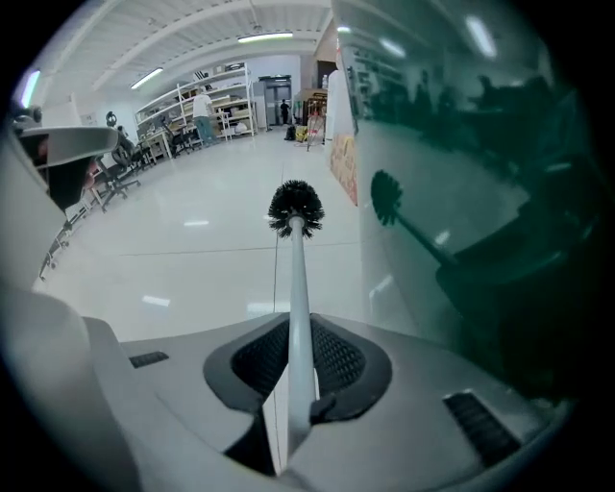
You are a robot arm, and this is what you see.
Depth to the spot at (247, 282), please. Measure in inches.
15.6 inches
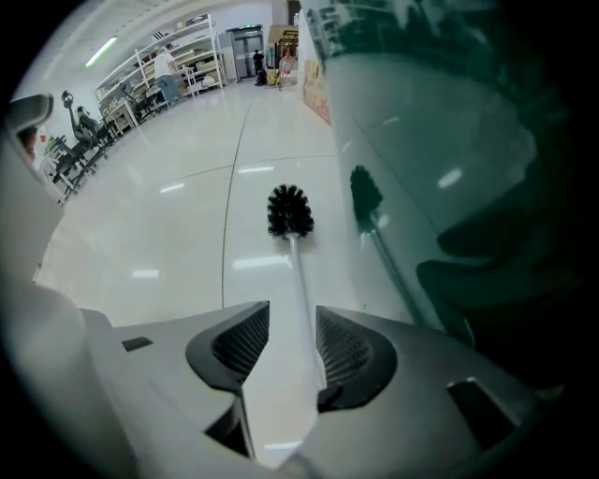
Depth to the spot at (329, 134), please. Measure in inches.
19.1 inches
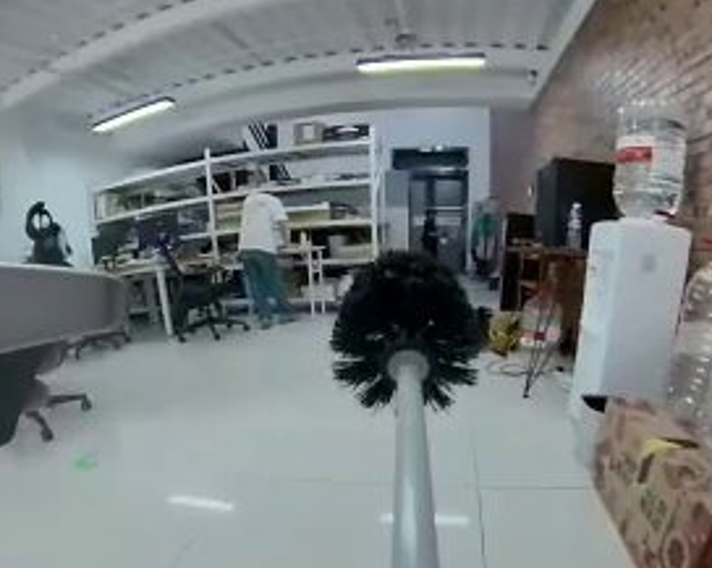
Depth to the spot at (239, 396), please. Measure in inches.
81.6 inches
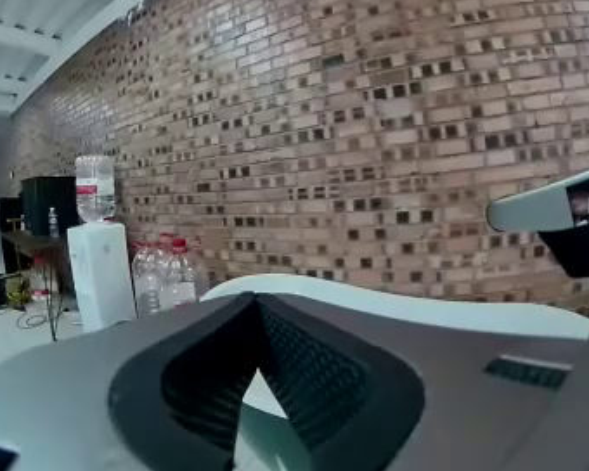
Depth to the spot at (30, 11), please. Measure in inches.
42.5 inches
